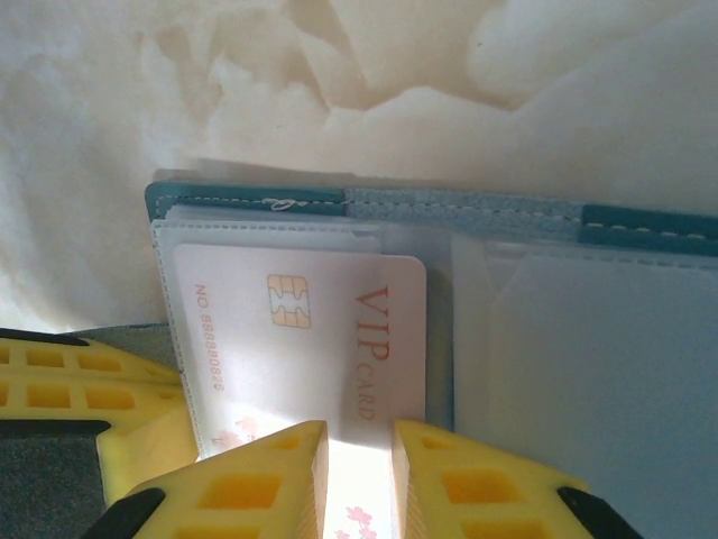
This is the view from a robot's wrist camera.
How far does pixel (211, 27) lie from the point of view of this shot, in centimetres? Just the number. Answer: 9.1
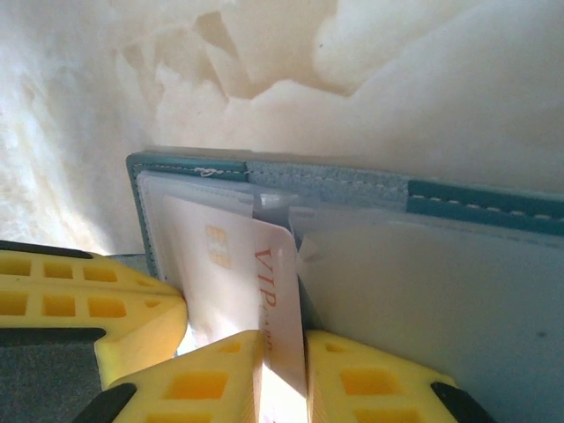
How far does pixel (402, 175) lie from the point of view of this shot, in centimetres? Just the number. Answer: 6.7
